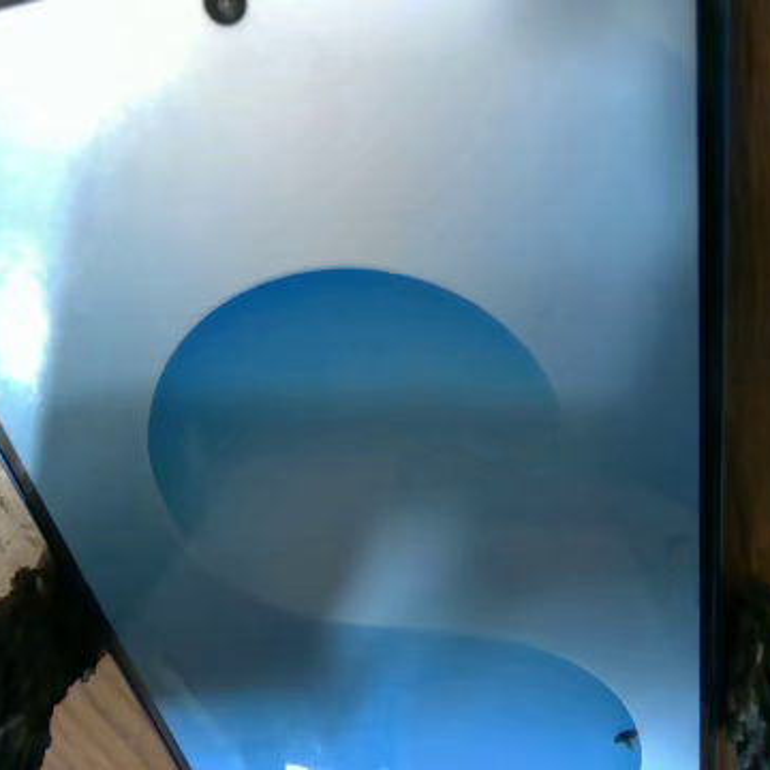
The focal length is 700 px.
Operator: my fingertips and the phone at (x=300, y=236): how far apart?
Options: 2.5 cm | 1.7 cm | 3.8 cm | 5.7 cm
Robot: 5.7 cm
